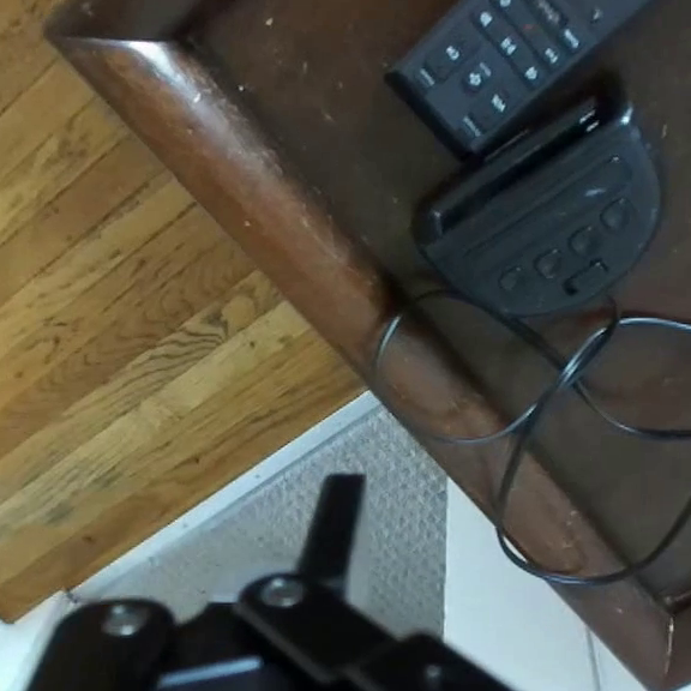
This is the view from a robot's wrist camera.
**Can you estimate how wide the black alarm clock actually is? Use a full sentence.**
The black alarm clock measures 3.5 inches across.

